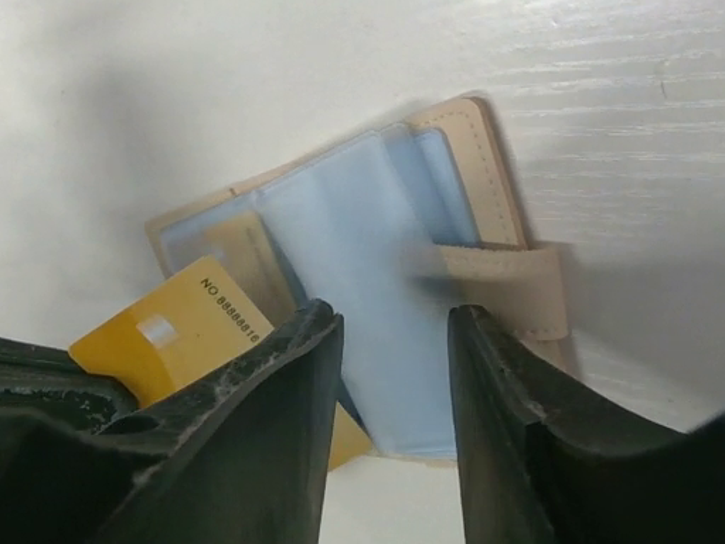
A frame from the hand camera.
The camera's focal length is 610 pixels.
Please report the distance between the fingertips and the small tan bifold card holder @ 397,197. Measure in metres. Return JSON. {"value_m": 0.036}
